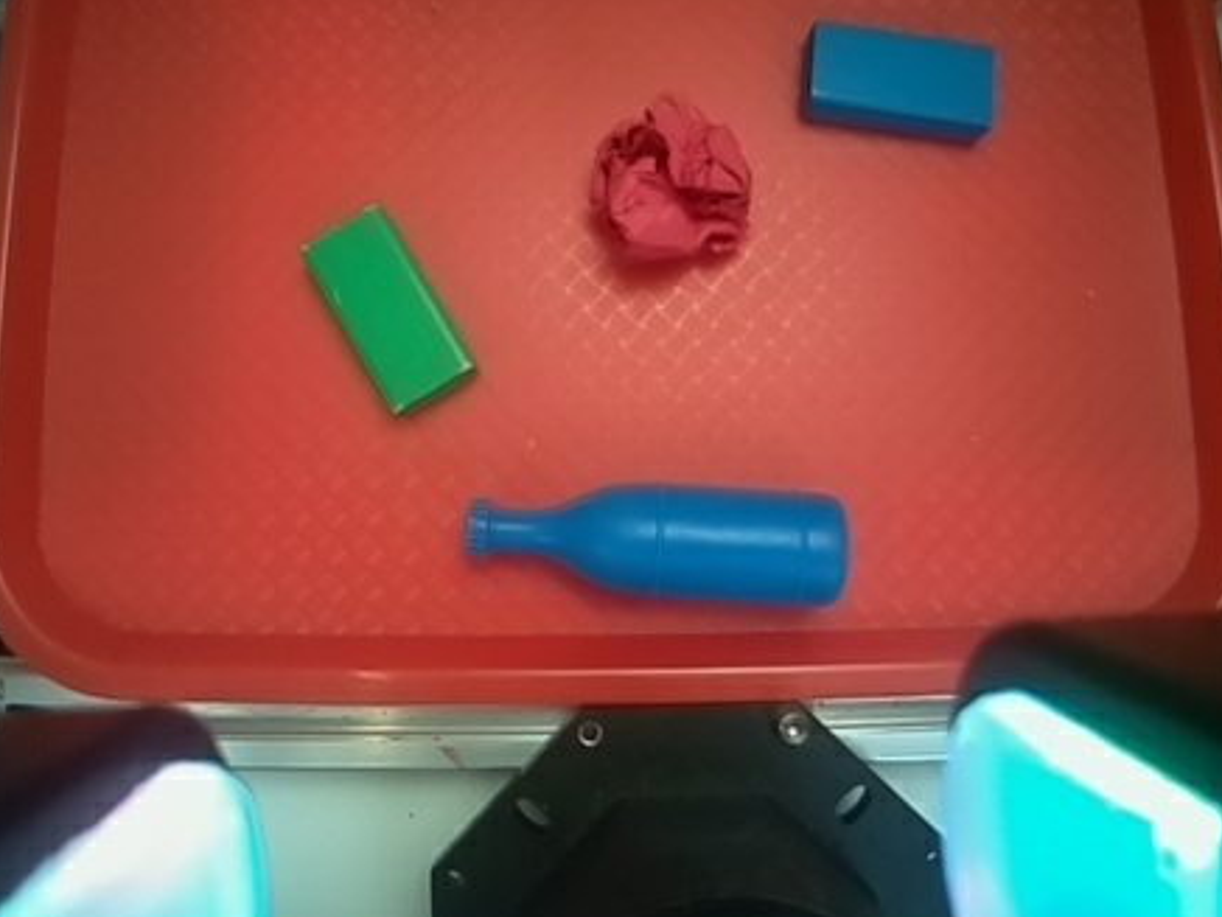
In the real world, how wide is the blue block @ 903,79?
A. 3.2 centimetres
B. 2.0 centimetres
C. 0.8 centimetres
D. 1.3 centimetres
A. 3.2 centimetres
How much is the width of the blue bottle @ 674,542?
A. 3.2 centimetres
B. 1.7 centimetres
A. 3.2 centimetres
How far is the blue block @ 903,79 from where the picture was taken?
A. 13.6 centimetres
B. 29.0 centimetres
B. 29.0 centimetres
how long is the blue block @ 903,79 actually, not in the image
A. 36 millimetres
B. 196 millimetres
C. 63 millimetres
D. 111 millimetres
C. 63 millimetres
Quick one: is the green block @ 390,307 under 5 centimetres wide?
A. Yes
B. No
A. Yes
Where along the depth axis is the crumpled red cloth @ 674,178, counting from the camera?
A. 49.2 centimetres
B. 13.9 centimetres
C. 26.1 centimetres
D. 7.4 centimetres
C. 26.1 centimetres
